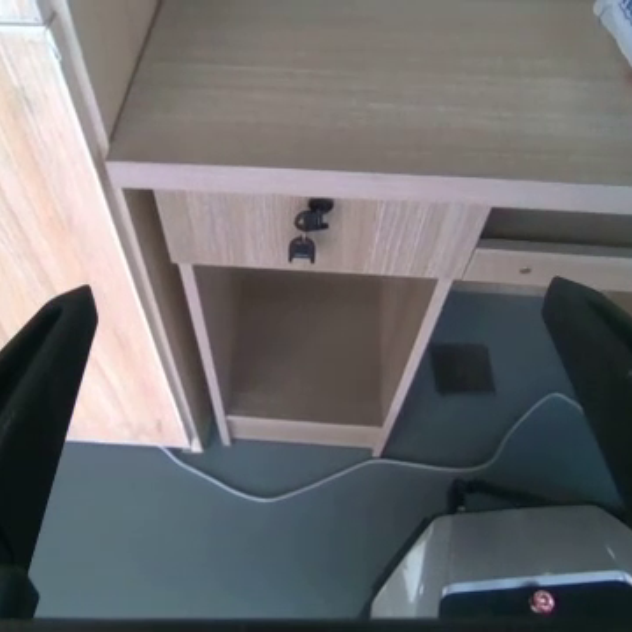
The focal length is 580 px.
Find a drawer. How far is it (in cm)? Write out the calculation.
Pixel: (387, 237)
Edge pixels: (164, 228), (474, 241)
Size in pixels = sqrt((474 - 164)^2 + (241 - 228)^2) = 310 px
Actual size ≈ 29.6 cm
Distance from the camera = focal length * actual size / size in pixels = 580 * 29.6 / 310 = 55.4 cm
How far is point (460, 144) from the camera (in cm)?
47.7
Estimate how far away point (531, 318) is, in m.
1.242
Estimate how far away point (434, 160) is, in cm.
46.7
